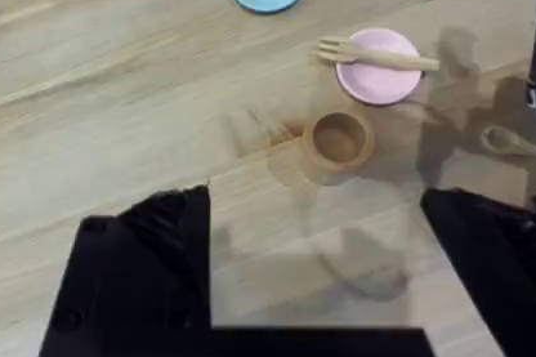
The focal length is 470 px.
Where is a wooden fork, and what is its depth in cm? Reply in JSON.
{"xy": [340, 50], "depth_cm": 45.2}
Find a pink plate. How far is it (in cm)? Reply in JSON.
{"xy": [378, 85], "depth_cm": 45.3}
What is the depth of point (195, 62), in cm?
48.1
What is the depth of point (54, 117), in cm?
47.9
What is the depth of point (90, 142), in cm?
46.9
